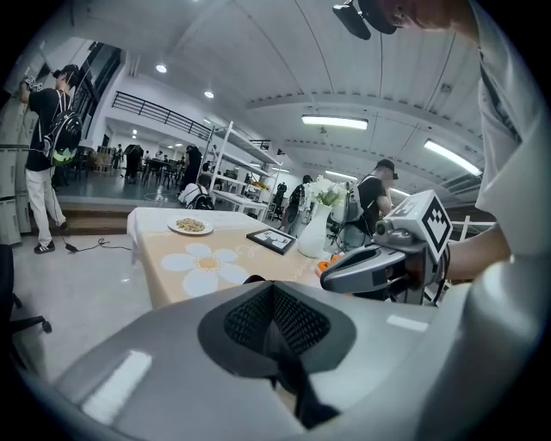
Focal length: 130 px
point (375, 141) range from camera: 89.1 inches
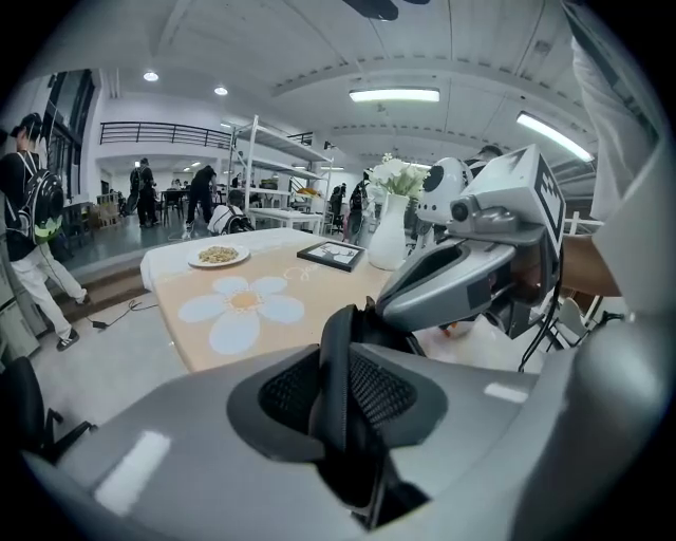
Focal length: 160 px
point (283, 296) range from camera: 10.0 inches
